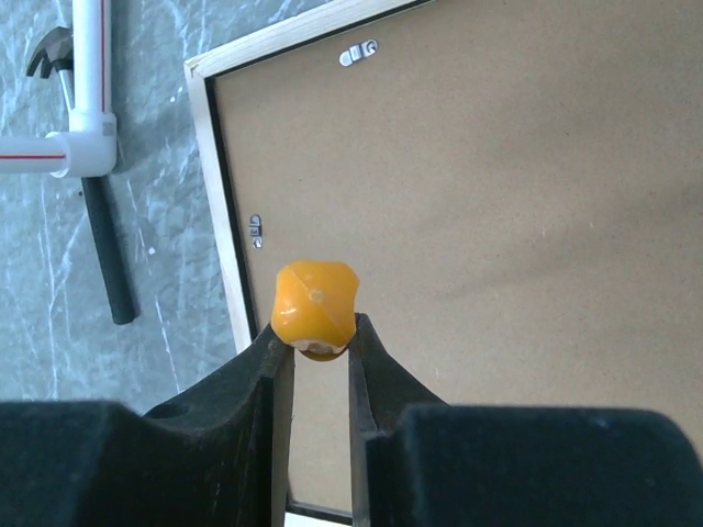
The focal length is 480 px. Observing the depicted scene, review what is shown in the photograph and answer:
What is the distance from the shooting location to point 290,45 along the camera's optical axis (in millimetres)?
275

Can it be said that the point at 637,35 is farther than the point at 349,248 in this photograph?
No

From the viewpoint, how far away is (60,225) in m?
0.437

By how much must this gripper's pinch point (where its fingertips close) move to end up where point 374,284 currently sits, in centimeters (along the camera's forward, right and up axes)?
(13.7, 2.2, 0.5)

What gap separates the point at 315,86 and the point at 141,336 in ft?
0.885

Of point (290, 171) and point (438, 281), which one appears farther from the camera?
point (290, 171)

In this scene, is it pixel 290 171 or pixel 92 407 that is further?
pixel 290 171

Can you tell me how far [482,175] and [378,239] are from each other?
0.228 feet

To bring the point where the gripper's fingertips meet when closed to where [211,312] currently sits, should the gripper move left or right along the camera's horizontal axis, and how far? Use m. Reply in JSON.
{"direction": "left", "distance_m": 0.100}

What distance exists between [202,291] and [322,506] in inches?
7.11

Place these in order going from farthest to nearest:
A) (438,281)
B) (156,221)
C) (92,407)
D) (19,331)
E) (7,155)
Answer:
1. (19,331)
2. (156,221)
3. (7,155)
4. (438,281)
5. (92,407)

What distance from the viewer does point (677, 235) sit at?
212 millimetres

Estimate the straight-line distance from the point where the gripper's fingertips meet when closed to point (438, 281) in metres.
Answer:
0.131

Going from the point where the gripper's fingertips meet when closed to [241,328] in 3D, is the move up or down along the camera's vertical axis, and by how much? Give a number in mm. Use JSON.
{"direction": "down", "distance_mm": 28}

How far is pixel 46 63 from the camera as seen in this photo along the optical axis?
1.282 ft

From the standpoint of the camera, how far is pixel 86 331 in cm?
44.8

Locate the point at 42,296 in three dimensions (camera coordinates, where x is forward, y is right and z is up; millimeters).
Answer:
(474, -314, -34)

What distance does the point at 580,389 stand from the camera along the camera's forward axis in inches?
9.58

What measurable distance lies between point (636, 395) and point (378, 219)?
159 millimetres

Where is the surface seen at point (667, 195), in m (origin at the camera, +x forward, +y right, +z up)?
(0.211, 0.140, 0.030)

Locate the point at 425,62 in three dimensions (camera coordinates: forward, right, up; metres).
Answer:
(0.248, 0.039, 0.105)

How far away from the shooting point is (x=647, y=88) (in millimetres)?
207

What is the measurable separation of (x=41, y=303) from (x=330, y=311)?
0.479 meters

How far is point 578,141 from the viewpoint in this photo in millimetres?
223

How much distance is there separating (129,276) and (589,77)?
0.366 m

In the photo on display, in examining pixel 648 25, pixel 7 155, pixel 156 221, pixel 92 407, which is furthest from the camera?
pixel 156 221

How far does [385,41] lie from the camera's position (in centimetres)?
25.6
